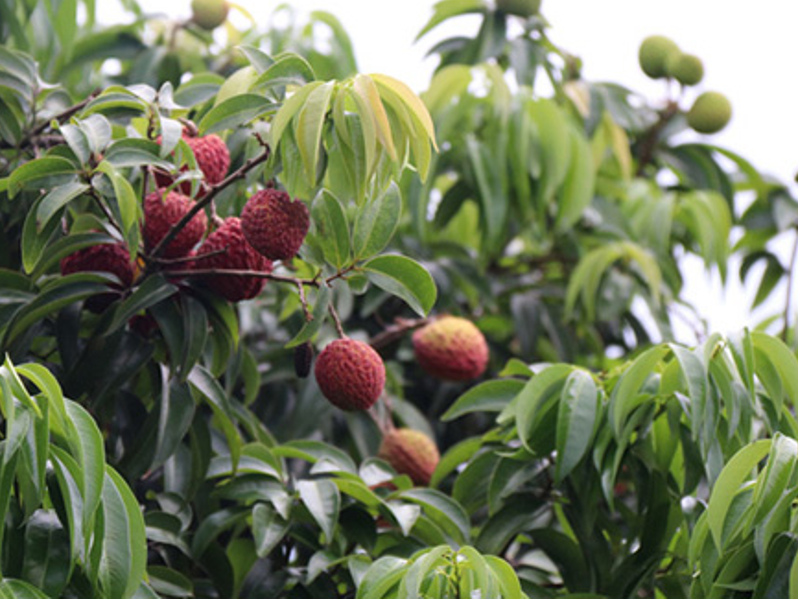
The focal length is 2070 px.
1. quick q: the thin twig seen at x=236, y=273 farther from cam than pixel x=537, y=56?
no
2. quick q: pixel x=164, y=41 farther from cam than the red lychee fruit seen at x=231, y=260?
yes
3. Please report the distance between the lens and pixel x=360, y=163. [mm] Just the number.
802
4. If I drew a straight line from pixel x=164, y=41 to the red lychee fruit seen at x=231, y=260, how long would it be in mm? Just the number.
388
